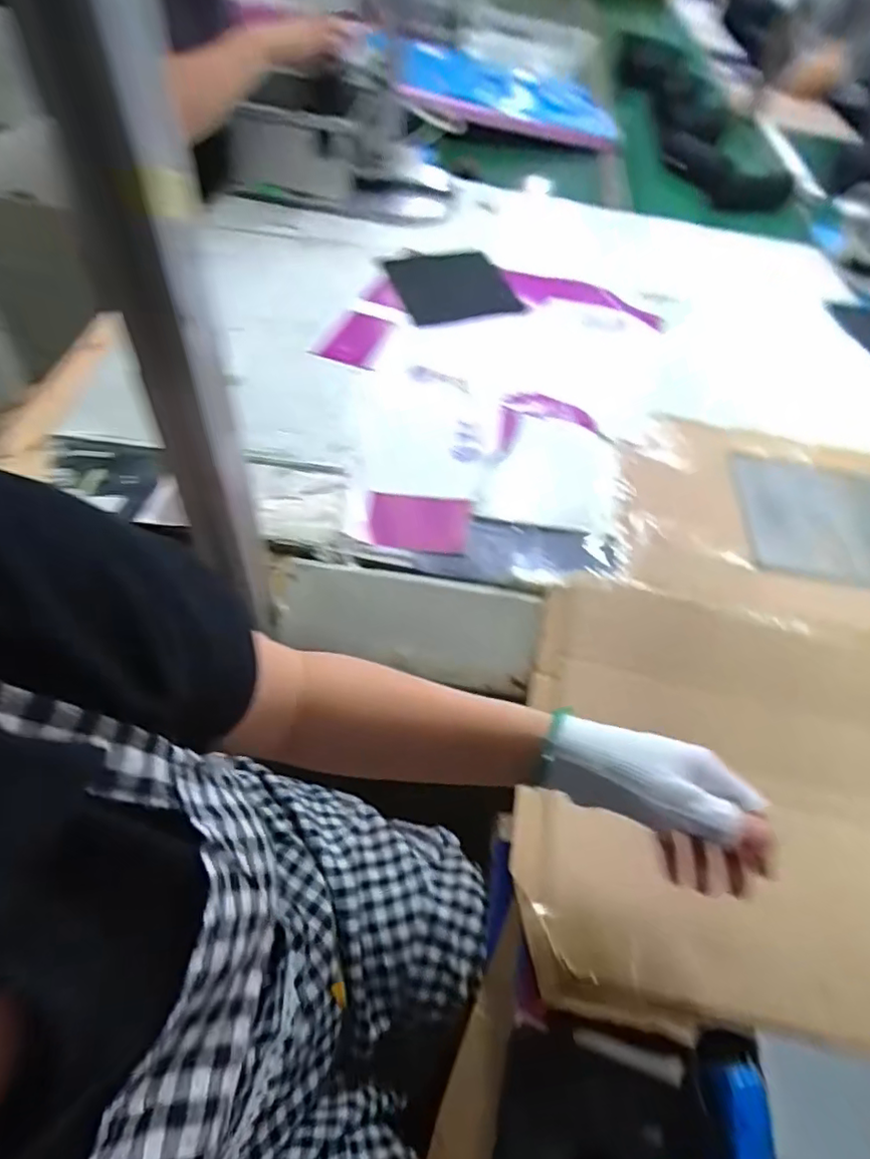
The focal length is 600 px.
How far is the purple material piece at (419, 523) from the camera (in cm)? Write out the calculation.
Edge pixels: (367, 520), (467, 528)
True size ≈ 11.7 cm
Apparent size = √((467 - 367)² + (528 - 520)²) = 100 px
Depth = focal length · true size / apparent size = 600 · 11.7 / 100 = 70.2 cm
